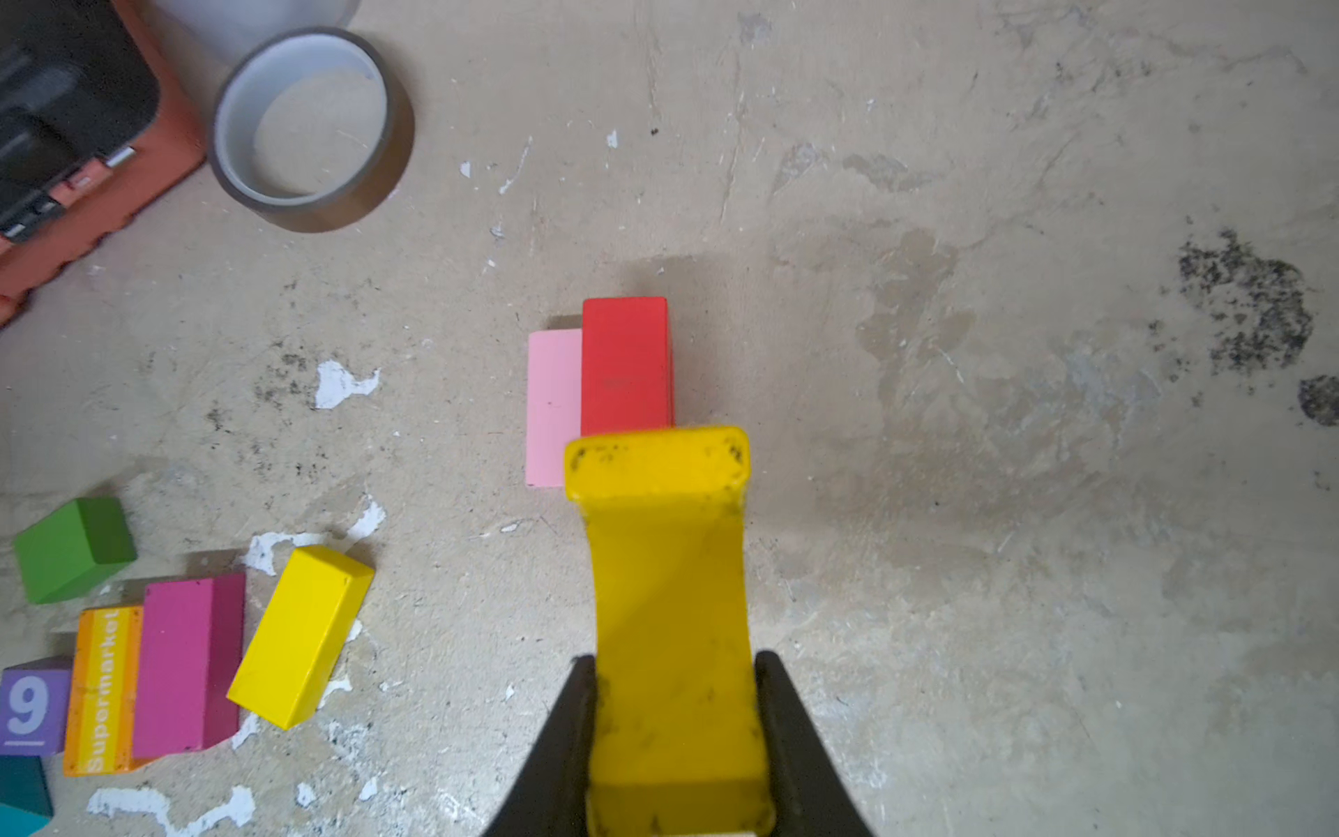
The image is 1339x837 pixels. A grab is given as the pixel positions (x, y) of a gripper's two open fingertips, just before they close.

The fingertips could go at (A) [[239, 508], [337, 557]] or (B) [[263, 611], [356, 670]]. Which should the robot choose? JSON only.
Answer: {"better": "B", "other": "finger_hits_object"}

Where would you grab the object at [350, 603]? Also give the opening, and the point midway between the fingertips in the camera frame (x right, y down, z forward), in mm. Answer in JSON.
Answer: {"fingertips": [[264, 601], [367, 654]], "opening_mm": 50, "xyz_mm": [-145, 81, 194]}

